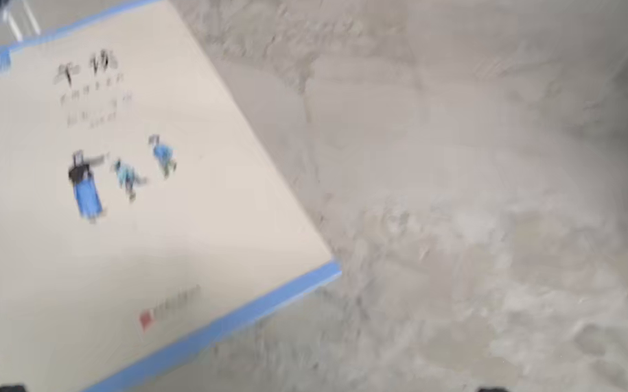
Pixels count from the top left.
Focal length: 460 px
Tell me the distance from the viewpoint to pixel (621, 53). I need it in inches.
13.2 inches from the camera.
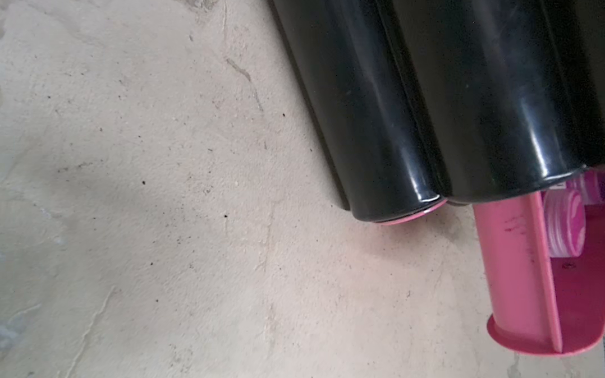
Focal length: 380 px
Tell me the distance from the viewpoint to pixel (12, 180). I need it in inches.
5.0 inches from the camera.
